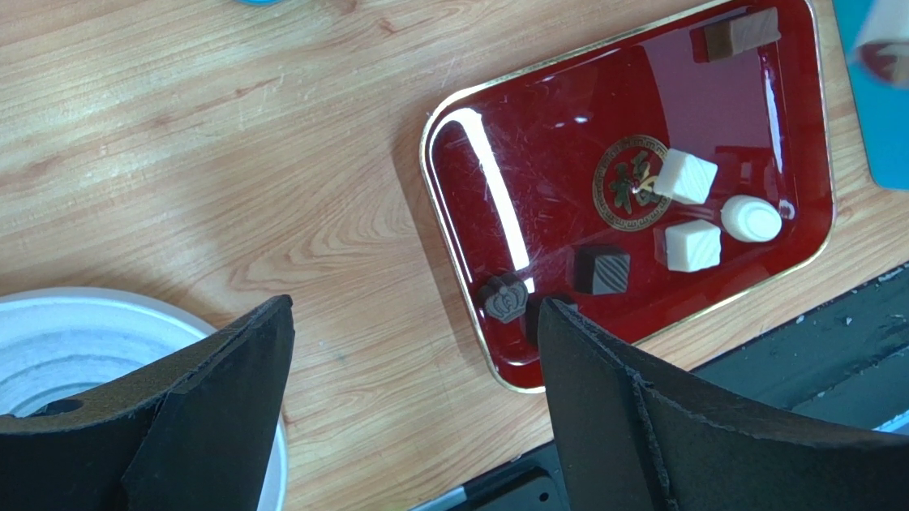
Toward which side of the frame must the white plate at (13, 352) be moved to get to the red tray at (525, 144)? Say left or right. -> Right.
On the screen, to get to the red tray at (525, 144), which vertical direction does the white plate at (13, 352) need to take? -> Up.
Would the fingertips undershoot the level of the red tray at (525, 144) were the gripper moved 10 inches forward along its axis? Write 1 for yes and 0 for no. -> 0
